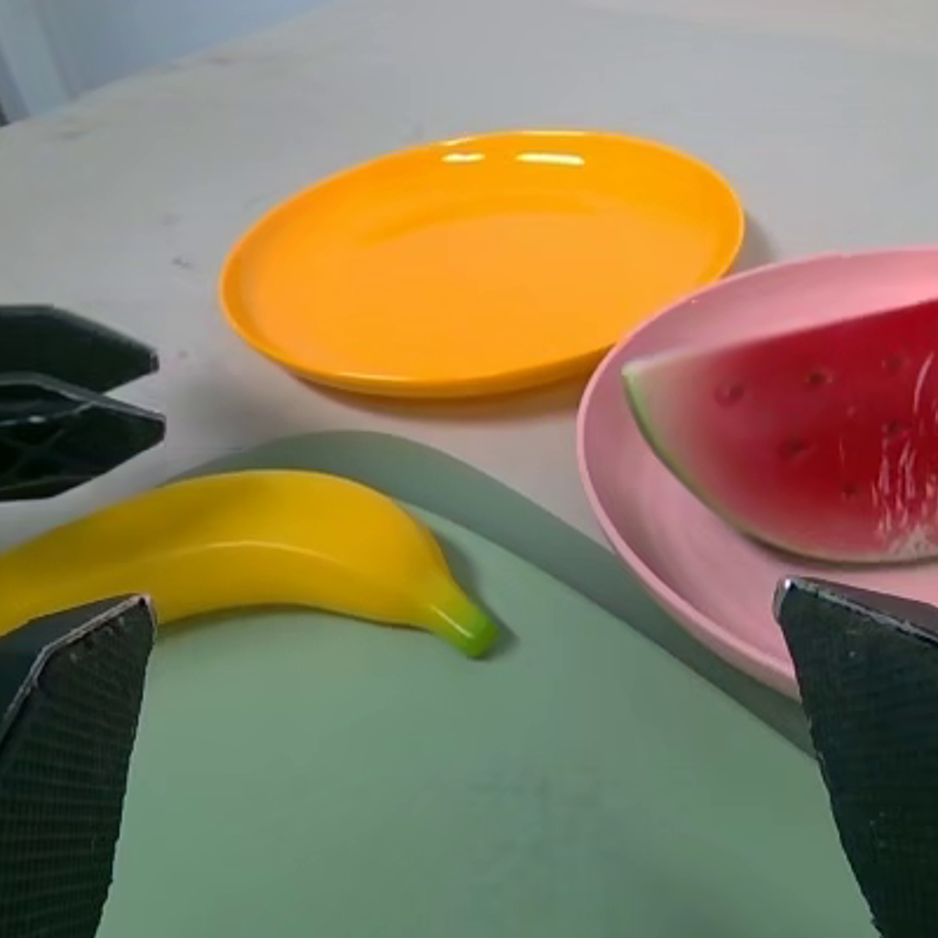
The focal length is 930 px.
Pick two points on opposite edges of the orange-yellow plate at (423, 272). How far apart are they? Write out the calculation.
Real span ≈ 20.0 cm
Edge pixels: (224, 301), (742, 227)
Span in pixels = √((742 - 224)² + (301 - 227)²) = 523 px
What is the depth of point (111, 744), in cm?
8.9
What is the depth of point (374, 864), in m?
0.202
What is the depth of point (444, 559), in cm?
26.4
